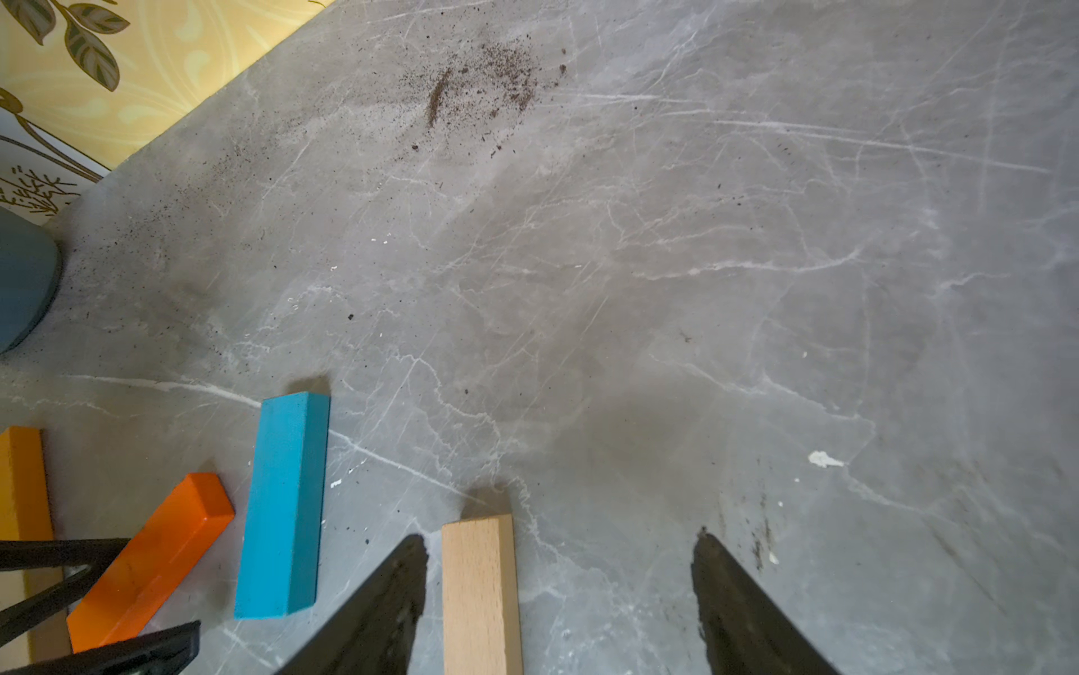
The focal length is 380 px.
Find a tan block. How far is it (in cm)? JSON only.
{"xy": [479, 597], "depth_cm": 14.1}
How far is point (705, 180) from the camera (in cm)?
17.5
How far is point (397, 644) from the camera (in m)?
0.08
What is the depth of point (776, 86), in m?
0.18
